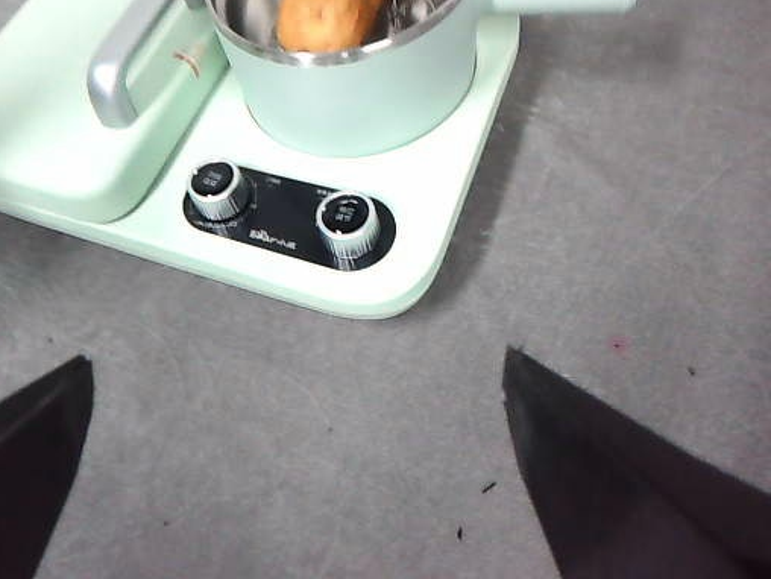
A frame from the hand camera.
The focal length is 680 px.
Alignment to the steamer seen at <355, 79>, two components please: lateral and vertical. Answer: right: 1.2 inches, up: 0.3 inches
Along the gripper's pointing direction, how far is the fingertip plane from the steamer seen at <355, 79>? Answer: 10.1 inches
